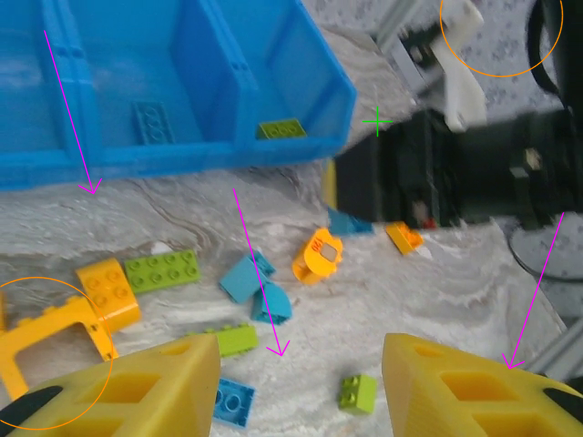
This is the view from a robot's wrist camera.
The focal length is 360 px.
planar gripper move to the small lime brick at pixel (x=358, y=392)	Right by 0.056 metres, down by 0.222 metres.
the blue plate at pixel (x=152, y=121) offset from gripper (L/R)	Left by 0.164 metres.
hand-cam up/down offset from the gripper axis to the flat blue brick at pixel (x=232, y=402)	Down by 0.194 metres.
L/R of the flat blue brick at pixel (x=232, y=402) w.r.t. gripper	Left.
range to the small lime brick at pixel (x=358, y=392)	0.336 metres.
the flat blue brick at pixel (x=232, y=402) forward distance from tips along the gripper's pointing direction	0.131 metres.
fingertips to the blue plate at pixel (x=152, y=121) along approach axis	0.331 metres.
